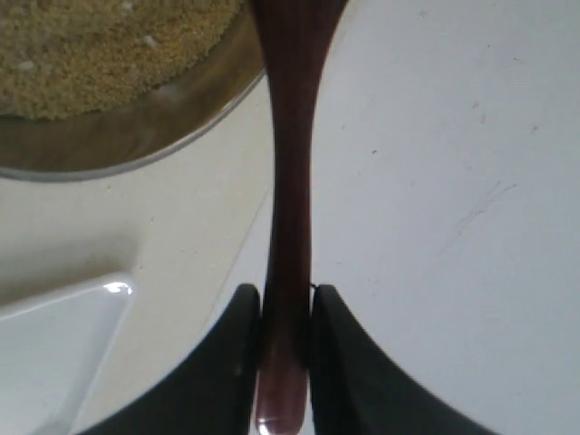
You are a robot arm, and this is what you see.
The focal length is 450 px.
Determine whether point (414, 161) is positioned at a distance of less than 8.5 in from the camera. no
What distance separates point (291, 334) from the camera in inches? 4.0
Where along the depth axis is point (303, 149), counting from the camera in inches? 3.9
depth of point (293, 224)
Report lengths in inches. 4.0
